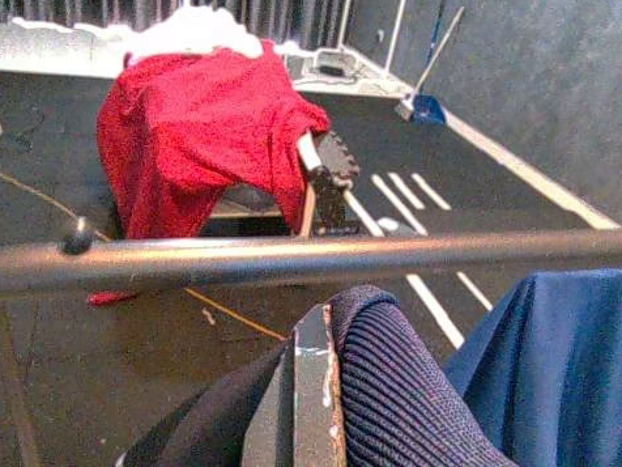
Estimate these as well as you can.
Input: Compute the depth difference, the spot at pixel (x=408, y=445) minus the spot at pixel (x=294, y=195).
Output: -114.6 cm
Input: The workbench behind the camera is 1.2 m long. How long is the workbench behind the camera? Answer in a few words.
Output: 1.2 m
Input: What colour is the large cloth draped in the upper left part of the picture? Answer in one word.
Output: Red
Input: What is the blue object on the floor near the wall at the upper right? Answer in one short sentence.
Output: It looks like a dustpan.
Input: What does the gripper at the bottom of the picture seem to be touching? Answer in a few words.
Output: Dark ribbed fabric
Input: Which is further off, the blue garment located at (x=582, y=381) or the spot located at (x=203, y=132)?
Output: the spot located at (x=203, y=132)
